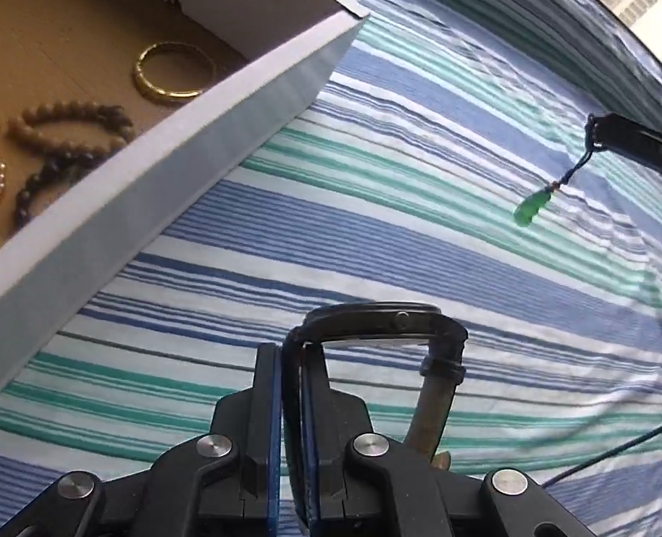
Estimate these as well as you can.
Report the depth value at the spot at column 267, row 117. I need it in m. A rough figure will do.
0.27 m.

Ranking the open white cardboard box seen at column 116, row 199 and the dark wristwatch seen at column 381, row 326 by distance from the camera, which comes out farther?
The open white cardboard box.

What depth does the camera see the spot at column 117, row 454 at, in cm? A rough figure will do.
21 cm.

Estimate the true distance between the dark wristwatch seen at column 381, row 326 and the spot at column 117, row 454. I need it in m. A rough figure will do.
0.18 m.

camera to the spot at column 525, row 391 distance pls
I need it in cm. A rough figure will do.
35 cm.

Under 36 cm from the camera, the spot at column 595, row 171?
No.

